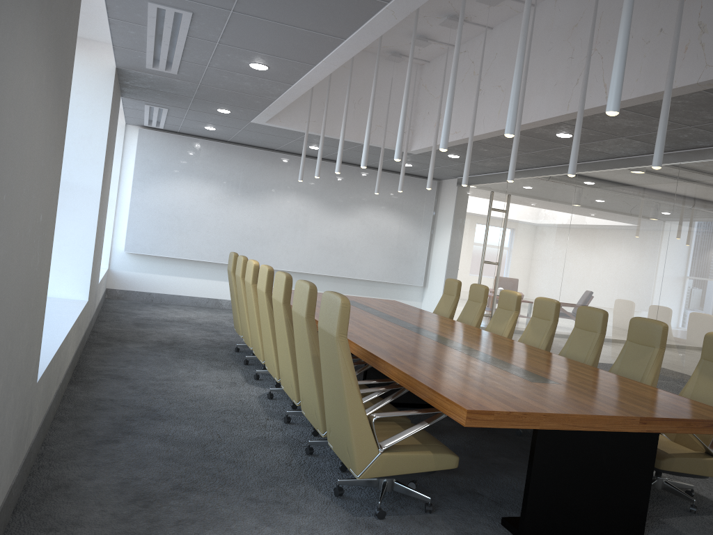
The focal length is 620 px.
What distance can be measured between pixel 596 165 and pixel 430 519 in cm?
704

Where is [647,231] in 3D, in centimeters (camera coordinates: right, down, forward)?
(396, -49, 841)

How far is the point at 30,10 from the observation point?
2.42 metres

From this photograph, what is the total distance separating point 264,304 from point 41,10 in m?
3.91

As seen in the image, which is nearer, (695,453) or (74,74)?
(695,453)

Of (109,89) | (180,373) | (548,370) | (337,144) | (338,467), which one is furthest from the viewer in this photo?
(337,144)

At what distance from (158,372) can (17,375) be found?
3968mm

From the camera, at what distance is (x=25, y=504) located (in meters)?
3.57

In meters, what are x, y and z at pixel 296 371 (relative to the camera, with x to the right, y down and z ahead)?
(-0.52, 0.91, 5.39)

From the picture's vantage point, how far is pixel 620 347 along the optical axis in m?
8.62

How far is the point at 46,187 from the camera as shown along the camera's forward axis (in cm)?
333

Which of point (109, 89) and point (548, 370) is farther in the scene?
point (109, 89)

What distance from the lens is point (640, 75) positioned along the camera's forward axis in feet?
19.3

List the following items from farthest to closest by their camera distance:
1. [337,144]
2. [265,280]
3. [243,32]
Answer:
[337,144] > [265,280] > [243,32]

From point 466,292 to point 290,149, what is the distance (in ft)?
15.4

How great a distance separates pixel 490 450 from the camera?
227 inches

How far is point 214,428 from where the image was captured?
535 centimetres

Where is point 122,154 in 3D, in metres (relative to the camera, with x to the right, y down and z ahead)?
(-4.66, -2.24, 12.29)

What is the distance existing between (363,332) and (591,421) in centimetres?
265

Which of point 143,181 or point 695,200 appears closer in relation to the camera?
point 695,200

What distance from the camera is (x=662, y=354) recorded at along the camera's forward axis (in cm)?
582

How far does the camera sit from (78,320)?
6.53 m

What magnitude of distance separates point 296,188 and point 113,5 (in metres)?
8.01
